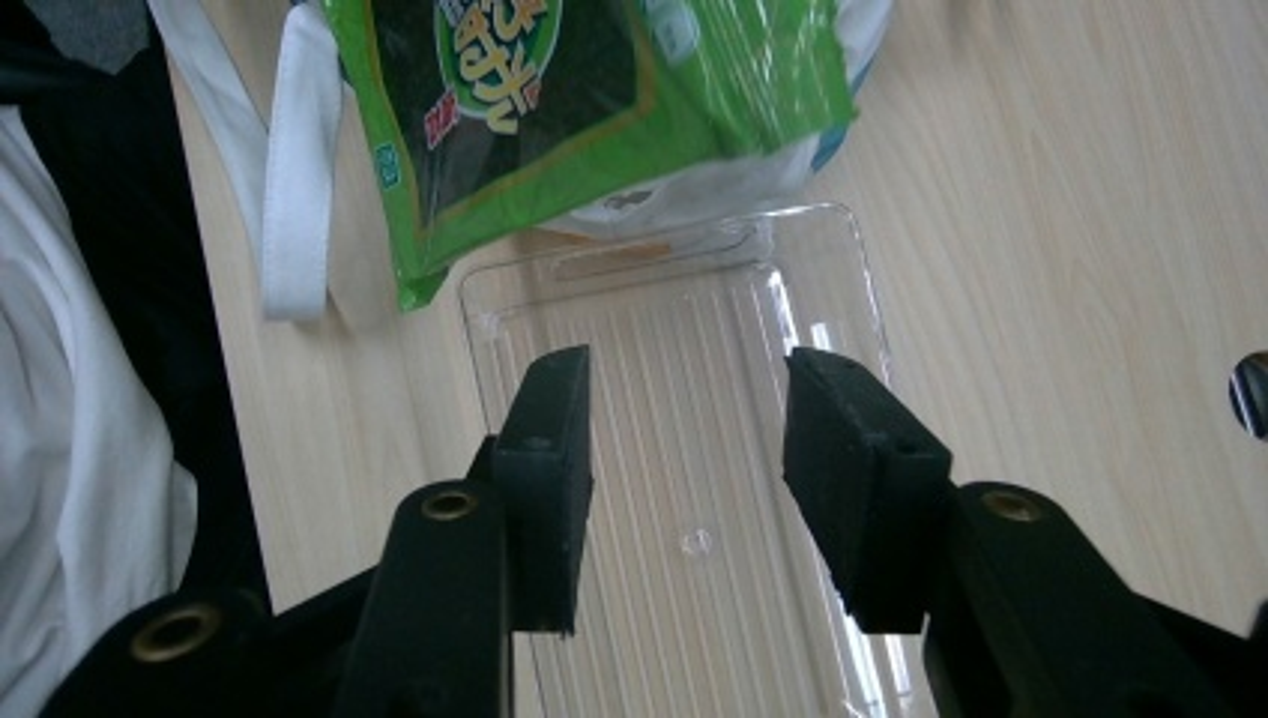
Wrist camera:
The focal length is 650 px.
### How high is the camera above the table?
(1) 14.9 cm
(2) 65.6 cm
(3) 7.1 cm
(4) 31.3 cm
(4) 31.3 cm

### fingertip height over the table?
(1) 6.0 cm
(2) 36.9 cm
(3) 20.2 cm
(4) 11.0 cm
(3) 20.2 cm

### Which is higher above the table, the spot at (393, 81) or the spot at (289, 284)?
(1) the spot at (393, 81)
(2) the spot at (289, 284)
(1) the spot at (393, 81)

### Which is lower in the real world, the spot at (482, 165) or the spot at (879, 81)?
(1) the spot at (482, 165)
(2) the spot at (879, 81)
(2) the spot at (879, 81)

